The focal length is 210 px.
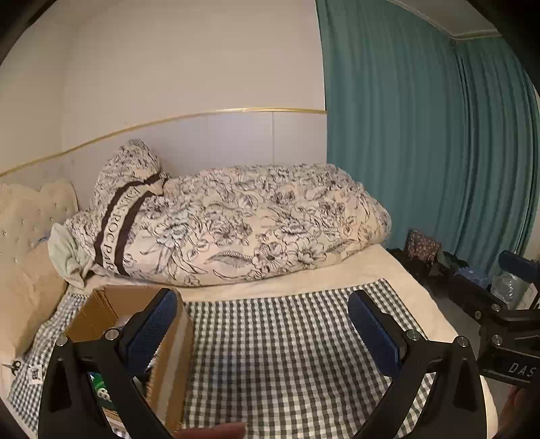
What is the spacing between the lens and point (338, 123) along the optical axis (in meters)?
1.144

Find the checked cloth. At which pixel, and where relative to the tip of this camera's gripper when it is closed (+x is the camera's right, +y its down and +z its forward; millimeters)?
(287, 354), offset (55, 224, 253)

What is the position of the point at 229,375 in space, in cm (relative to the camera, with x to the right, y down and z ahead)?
(-6.4, 28.5, 33.9)

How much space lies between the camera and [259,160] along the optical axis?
1.204m

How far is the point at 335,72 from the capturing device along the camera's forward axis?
0.982 meters

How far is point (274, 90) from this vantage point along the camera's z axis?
3.376 feet

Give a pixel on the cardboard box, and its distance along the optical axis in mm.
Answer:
(168, 358), 253 mm

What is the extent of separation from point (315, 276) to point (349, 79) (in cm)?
125.4

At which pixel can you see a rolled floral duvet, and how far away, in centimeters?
(236, 220), 63.6 centimeters

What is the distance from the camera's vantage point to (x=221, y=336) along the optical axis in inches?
17.04

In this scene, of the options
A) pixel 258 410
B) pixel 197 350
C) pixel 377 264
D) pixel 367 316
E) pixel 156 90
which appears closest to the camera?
pixel 367 316

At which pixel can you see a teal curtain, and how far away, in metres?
(421, 134), 1.147 metres

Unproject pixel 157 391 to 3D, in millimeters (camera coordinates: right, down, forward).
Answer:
(-139, 211, 188)

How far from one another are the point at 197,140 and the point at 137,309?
104.9 centimetres

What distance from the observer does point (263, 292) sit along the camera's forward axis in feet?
1.863

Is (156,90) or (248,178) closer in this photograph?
(248,178)

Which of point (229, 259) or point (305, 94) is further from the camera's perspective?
point (305, 94)

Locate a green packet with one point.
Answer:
(98, 388)

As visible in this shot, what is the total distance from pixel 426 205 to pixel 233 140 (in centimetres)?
169.7

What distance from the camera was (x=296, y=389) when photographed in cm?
30.3

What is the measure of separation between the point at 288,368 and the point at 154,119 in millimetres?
1424

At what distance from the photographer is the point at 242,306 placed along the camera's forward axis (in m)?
0.518
